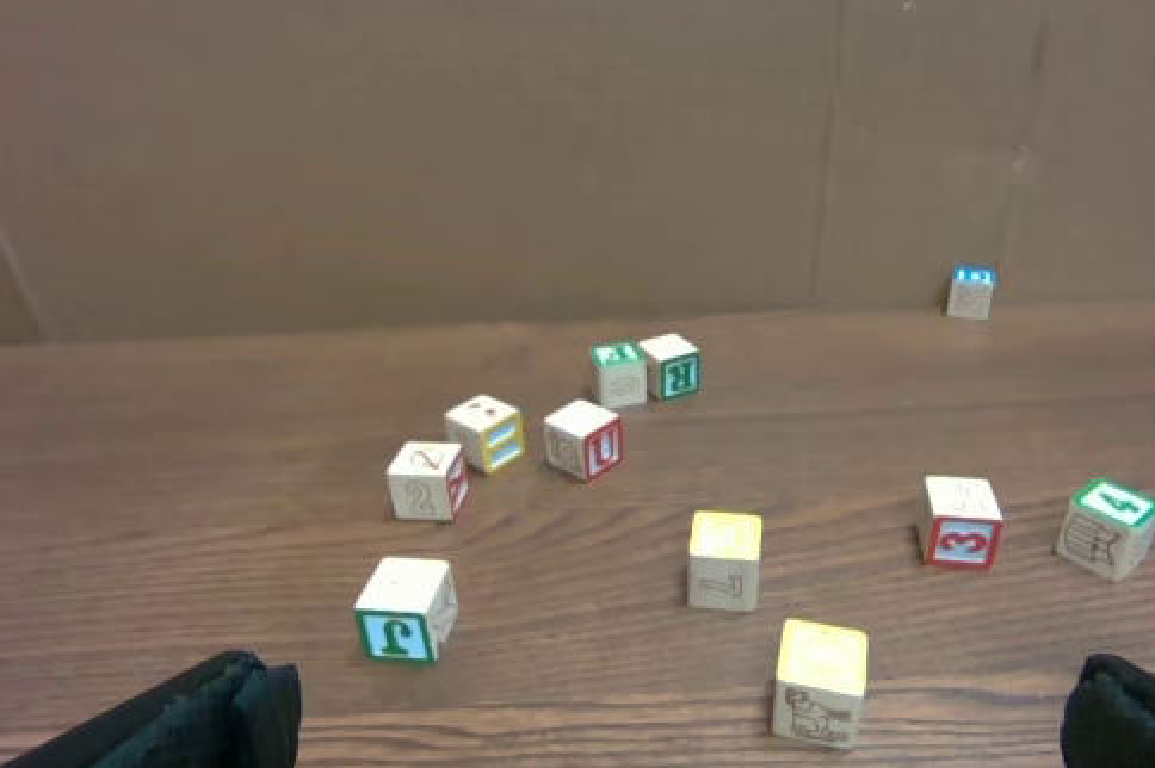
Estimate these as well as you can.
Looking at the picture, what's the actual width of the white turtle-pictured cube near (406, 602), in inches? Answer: That'd be about 1.6 inches.
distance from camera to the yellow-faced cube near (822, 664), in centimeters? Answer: Roughly 27.3 centimeters from the viewpoint.
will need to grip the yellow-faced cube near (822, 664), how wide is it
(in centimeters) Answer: Probably around 3.0 centimeters.
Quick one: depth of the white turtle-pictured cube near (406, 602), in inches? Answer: Roughly 12.0 inches from the viewpoint.
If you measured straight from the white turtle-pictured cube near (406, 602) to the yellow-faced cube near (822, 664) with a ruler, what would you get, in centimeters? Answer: Roughly 16.0 centimeters in a straight line.
